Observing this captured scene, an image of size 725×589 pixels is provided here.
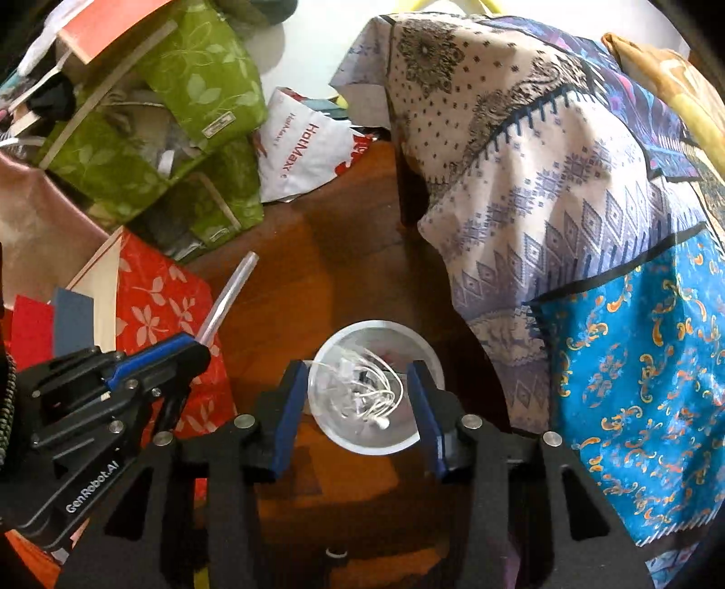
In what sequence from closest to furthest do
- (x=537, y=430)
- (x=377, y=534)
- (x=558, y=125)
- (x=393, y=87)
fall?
(x=558, y=125) → (x=537, y=430) → (x=393, y=87) → (x=377, y=534)

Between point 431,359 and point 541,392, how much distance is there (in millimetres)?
187

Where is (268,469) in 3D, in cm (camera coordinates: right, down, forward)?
(-2.3, 4.5, 6.2)

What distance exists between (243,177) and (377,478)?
756 mm

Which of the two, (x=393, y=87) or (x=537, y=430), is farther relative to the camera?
(x=393, y=87)

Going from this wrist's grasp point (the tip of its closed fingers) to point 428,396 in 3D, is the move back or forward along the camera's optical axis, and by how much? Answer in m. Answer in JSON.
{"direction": "back", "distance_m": 0.037}

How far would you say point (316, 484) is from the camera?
49.3cm

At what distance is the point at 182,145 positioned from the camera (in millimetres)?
384

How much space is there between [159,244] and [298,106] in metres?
0.529

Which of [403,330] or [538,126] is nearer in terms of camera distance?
[538,126]

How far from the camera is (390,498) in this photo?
0.455 m

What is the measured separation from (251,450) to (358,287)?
557 millimetres

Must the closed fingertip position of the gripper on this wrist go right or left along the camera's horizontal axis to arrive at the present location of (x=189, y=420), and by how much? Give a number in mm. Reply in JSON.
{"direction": "left", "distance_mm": 306}

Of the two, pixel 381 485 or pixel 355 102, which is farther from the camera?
pixel 381 485

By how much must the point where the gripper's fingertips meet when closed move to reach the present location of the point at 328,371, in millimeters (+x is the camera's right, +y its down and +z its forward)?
(-41, 74, 293)

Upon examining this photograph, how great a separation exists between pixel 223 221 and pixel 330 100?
1.823 ft

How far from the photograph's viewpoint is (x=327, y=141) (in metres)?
0.632

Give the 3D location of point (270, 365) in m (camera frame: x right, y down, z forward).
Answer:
(-0.187, 0.147, 0.598)

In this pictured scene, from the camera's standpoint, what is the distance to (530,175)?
13.5cm

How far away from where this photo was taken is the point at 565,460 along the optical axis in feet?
0.171

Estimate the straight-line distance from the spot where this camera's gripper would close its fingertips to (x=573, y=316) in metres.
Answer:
0.136

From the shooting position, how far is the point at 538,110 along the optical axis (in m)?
0.112

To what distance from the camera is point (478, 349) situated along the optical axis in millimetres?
520

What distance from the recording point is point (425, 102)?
0.225m

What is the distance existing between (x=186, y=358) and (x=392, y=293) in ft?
1.664

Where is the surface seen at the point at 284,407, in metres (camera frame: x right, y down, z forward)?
(-0.023, 0.036, 0.087)

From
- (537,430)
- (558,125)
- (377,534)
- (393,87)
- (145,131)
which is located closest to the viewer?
(558,125)
